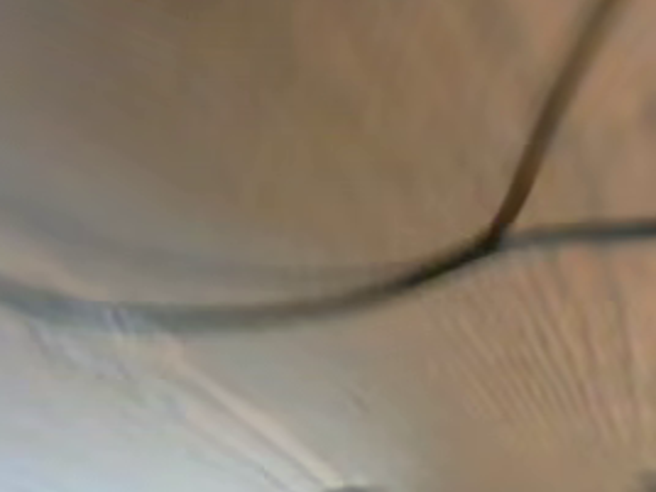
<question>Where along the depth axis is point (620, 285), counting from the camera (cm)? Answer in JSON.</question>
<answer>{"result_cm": 22.8}</answer>
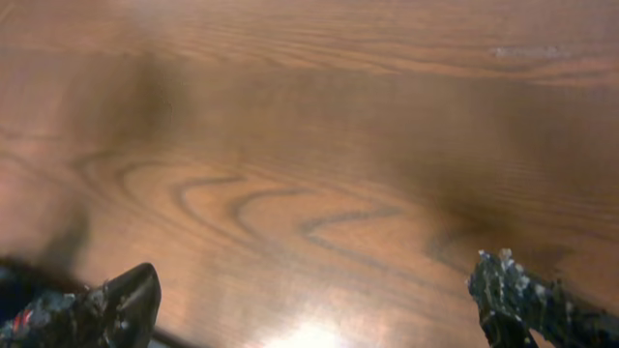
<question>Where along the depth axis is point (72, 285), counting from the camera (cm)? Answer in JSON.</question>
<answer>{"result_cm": 40.9}</answer>
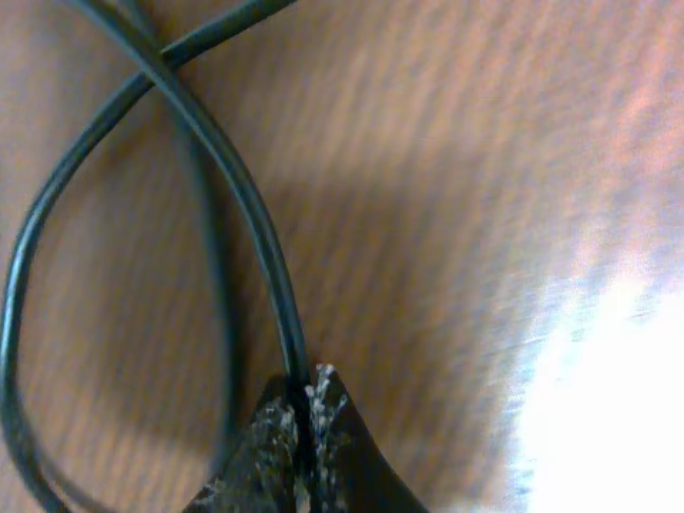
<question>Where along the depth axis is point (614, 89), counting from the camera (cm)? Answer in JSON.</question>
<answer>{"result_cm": 8.4}</answer>
